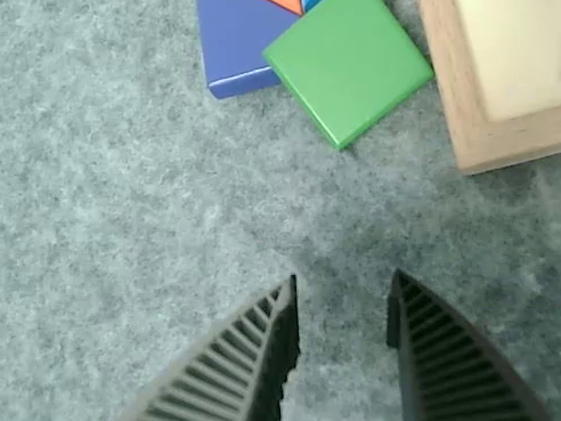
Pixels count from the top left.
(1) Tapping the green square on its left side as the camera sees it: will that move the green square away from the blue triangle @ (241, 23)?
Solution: Yes
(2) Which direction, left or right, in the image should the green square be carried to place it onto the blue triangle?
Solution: Left
